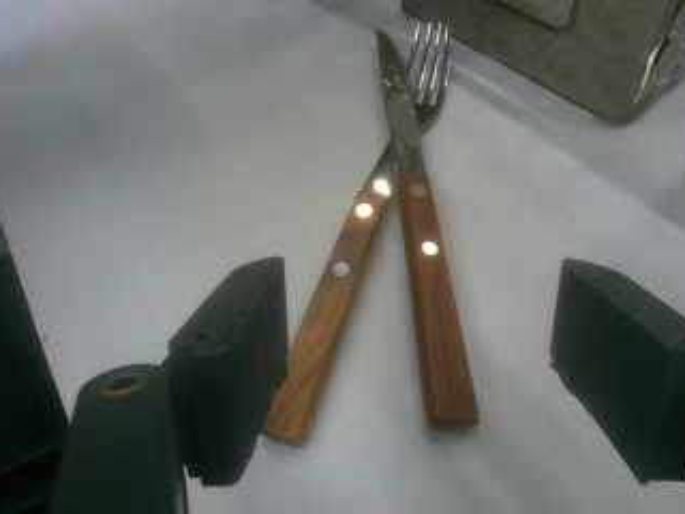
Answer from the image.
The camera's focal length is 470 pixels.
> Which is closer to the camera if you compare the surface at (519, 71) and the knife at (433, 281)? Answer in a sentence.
That's the knife at (433, 281).
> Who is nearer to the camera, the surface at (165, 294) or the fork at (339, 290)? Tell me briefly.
Looks like the fork at (339, 290).
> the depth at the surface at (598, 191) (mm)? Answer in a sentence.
It's 179 millimetres away.
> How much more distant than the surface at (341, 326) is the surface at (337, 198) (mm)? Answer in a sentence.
My estimate is 42 millimetres.
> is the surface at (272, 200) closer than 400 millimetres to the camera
yes
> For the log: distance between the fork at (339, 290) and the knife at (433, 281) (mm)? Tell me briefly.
Looks like 33 millimetres.
